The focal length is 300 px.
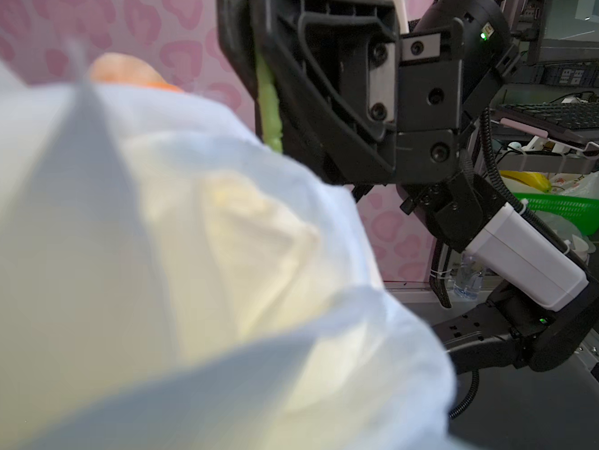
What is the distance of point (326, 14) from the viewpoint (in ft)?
0.283

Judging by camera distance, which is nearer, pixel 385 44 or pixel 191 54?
pixel 385 44

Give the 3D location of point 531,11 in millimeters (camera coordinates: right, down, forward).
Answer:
(254, -218, 303)

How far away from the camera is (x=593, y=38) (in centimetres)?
38.4

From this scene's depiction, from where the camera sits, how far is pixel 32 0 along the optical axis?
492 millimetres

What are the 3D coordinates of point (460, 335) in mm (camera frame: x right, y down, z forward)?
(191, 122, 332)

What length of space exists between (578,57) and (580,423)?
509mm

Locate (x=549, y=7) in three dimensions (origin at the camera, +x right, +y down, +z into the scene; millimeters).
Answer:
(268, -217, 294)

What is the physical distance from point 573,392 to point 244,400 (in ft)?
2.134

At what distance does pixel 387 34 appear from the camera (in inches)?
4.38

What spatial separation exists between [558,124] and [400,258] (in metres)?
0.376

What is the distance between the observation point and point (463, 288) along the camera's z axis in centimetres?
64.0

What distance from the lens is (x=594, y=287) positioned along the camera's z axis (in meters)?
0.273

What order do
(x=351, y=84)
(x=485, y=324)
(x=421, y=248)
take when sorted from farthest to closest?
(x=421, y=248)
(x=485, y=324)
(x=351, y=84)

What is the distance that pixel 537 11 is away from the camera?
29.4 cm

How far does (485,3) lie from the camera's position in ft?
0.552

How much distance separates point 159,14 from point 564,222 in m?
0.825

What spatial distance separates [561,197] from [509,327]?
0.454 metres

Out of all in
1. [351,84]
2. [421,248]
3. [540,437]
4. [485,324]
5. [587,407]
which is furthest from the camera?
[421,248]

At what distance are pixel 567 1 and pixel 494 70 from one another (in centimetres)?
26.5

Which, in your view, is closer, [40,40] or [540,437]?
[540,437]

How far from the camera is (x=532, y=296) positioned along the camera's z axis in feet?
0.904
